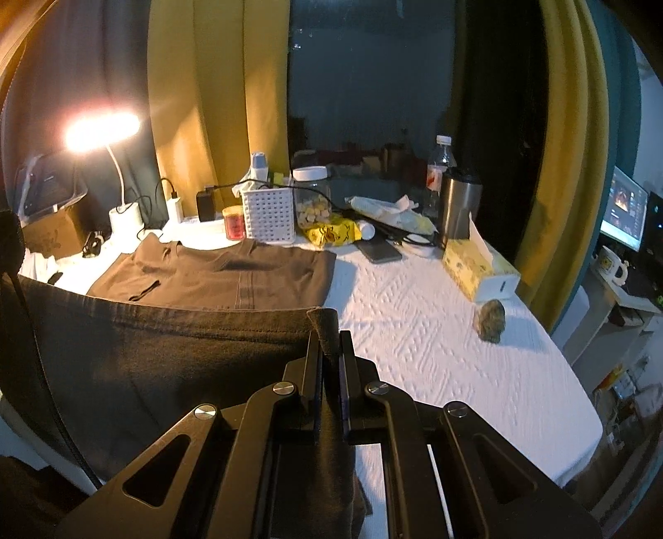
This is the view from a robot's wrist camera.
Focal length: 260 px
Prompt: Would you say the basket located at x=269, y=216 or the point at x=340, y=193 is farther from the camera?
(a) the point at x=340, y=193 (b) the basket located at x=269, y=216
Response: (a)

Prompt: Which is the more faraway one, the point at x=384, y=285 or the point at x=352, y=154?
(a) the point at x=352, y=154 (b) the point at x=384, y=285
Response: (a)

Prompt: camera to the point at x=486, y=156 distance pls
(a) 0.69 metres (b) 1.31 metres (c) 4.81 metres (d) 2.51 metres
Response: (a)

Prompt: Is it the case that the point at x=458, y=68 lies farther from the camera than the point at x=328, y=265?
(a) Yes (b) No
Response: (a)

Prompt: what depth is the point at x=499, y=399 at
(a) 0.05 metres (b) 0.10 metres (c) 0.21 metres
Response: (c)

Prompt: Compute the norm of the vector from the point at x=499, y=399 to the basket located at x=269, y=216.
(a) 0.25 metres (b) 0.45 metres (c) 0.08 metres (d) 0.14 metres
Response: (b)

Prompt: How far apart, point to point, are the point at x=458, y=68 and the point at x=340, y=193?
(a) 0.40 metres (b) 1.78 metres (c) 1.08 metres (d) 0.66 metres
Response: (d)

